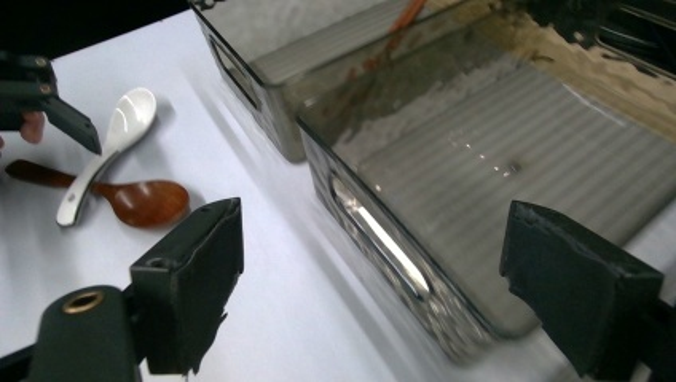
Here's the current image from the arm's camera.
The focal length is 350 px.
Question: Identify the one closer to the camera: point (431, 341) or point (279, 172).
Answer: point (431, 341)

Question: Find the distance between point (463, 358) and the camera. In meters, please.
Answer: 0.172

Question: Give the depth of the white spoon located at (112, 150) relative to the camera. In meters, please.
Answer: 0.282

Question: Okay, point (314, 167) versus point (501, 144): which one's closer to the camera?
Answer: point (314, 167)

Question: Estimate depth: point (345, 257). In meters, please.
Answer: 0.224

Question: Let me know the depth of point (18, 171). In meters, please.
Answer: 0.291

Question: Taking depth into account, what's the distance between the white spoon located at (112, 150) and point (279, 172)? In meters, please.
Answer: 0.141

